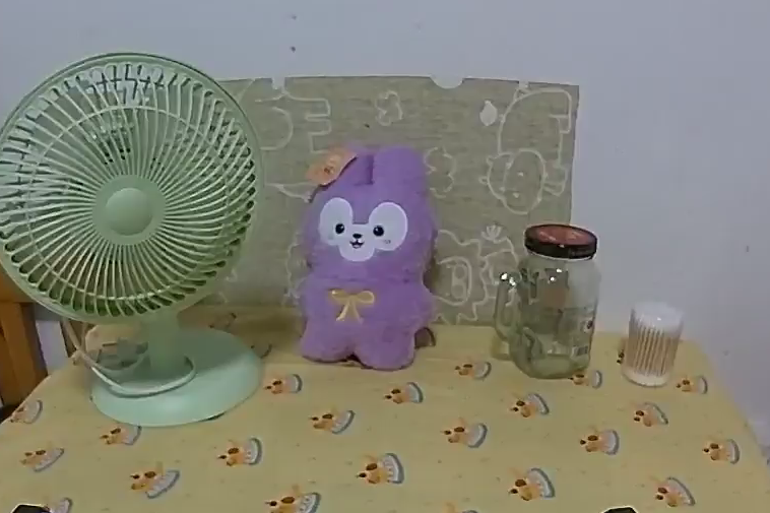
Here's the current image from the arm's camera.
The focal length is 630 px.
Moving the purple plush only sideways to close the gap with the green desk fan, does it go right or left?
left
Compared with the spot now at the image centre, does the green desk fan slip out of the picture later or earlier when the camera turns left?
later
